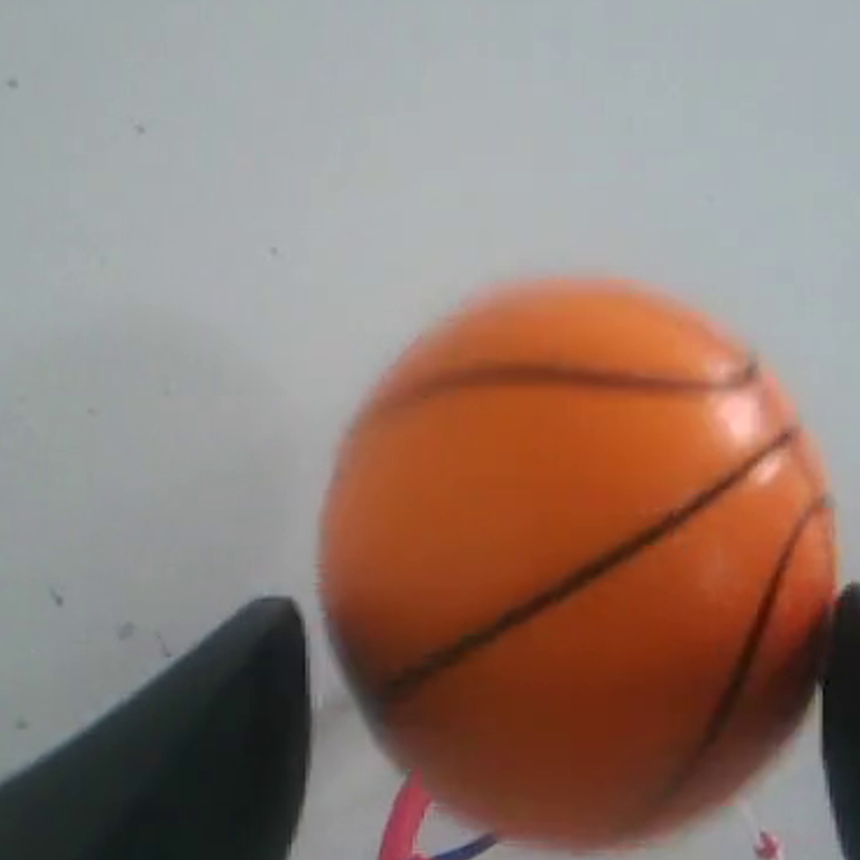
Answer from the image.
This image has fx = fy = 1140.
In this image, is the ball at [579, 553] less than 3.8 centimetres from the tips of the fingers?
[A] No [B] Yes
B
